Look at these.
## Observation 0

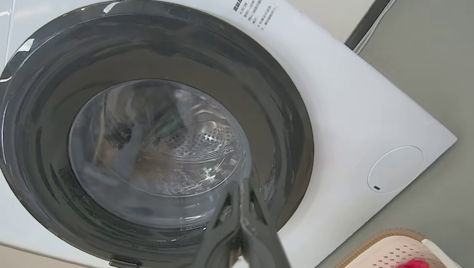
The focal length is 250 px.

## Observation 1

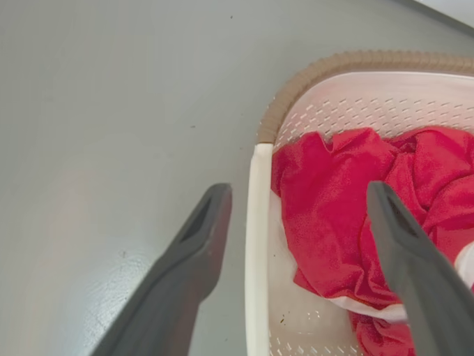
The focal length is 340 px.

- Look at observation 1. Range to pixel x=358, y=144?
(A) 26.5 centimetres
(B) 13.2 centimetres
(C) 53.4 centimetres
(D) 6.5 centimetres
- (A) 26.5 centimetres
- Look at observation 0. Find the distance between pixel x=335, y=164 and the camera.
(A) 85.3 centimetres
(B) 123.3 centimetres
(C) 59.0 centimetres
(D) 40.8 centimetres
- (D) 40.8 centimetres
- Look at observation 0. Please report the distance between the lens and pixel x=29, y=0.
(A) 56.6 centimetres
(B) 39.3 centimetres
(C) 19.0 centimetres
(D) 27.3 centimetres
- (D) 27.3 centimetres
